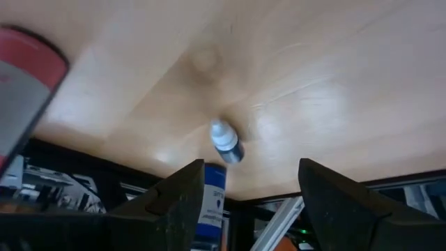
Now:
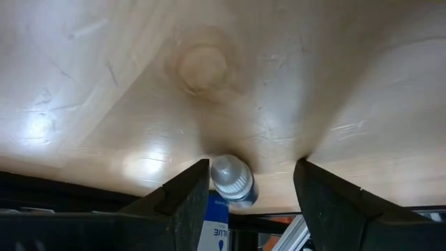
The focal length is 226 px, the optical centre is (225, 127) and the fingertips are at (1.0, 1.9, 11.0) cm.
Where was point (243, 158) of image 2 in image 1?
[234, 124]
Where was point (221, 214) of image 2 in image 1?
[219, 181]
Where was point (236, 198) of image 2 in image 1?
[226, 149]
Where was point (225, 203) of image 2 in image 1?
[222, 174]
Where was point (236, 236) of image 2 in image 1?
[234, 220]
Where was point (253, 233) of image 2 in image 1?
[249, 218]
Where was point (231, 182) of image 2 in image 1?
[222, 134]
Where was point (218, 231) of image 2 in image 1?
[216, 192]
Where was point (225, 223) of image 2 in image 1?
[222, 188]
